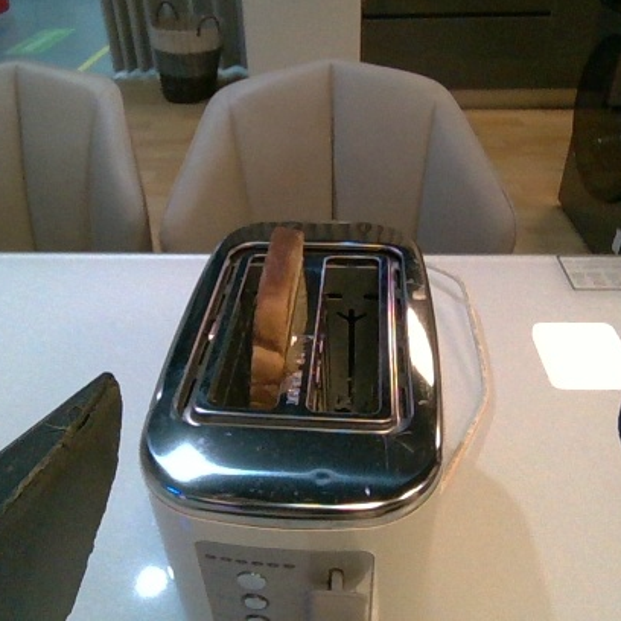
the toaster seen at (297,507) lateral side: left
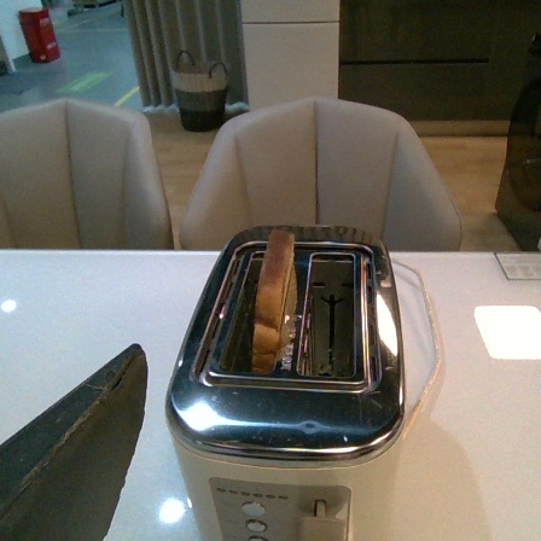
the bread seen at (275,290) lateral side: left
